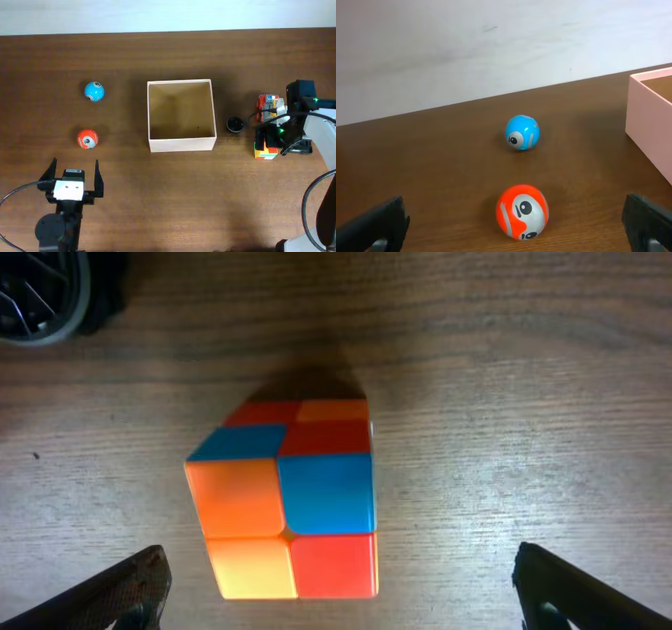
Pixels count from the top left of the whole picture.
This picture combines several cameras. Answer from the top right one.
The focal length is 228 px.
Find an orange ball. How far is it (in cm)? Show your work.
Position in the image: (517, 231)
Edge pixels: (496, 212), (547, 212)
Span in pixels = 547 − 496 = 51 px
Real span ≈ 5.4 cm
Distance from the camera = focal length × real span / span in pixels = 228 × 5.4 / 51 = 24.1 cm
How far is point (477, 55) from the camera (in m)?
0.573
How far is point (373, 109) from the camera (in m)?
0.635
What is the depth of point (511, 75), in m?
0.604
